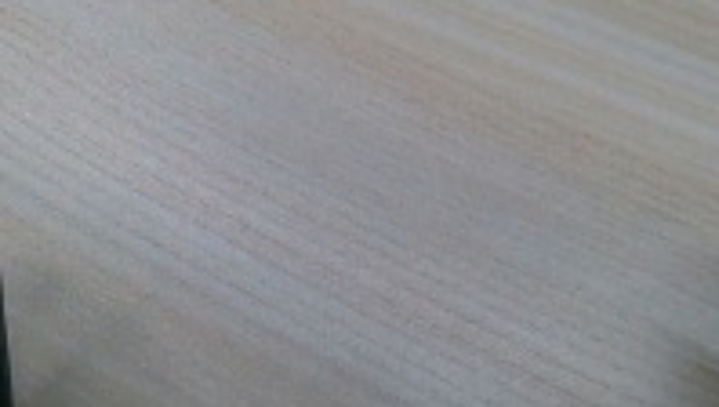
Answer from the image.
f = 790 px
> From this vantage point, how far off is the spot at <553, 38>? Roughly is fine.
13 centimeters
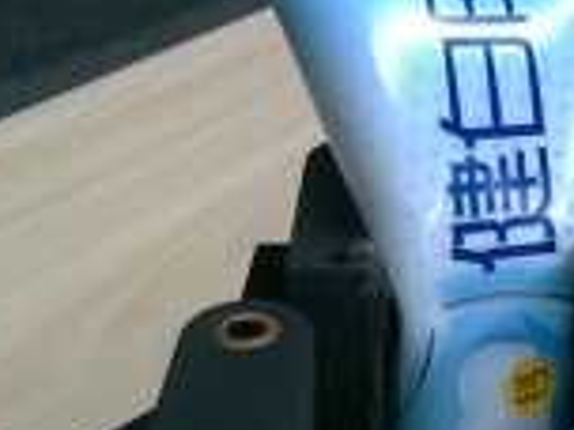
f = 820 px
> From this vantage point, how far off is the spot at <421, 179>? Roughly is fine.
8 centimeters
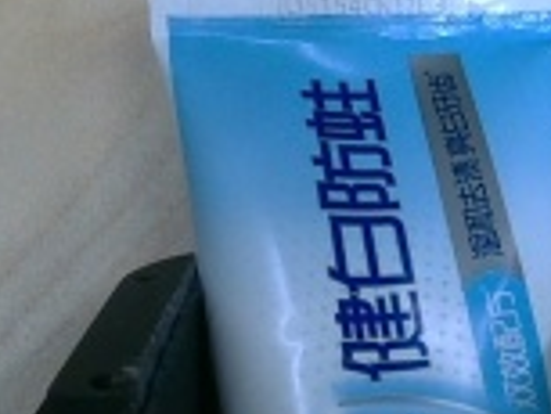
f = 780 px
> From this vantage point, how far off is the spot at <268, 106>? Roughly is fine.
9 centimeters
